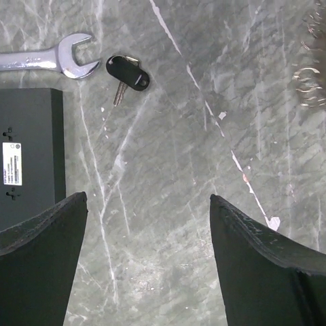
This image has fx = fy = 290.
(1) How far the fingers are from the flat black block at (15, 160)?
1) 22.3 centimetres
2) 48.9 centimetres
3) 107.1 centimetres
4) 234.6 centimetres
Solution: 1
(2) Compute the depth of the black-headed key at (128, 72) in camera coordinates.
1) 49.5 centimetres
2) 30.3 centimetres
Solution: 2
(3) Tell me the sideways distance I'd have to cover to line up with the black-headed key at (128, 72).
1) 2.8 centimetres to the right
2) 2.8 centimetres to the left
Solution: 2
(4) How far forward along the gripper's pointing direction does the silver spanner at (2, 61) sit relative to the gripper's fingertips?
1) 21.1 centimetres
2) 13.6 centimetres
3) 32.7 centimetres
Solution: 1
